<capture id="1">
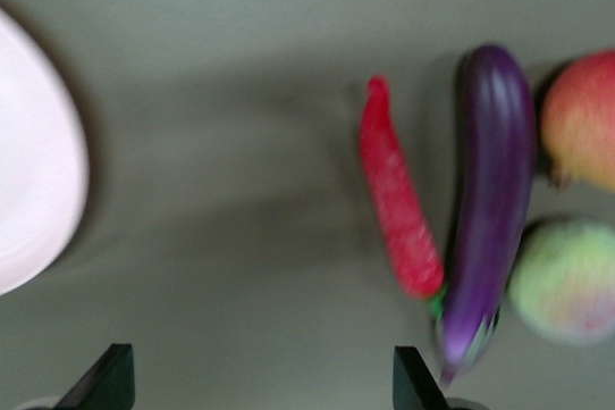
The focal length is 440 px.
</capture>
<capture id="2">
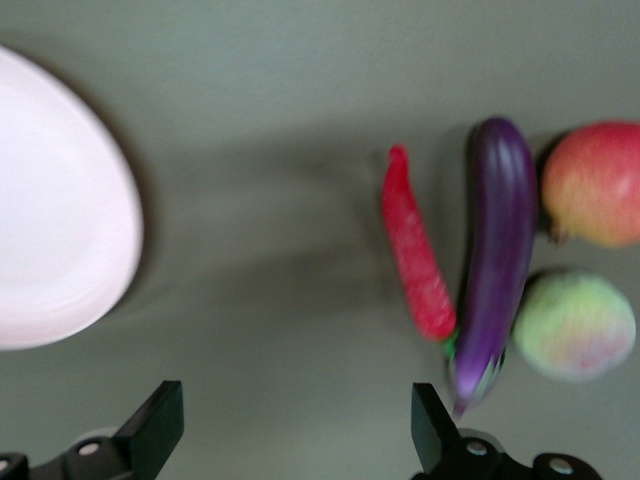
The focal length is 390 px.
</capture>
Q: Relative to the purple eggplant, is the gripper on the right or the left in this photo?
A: left
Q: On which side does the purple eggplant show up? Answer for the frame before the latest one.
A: right
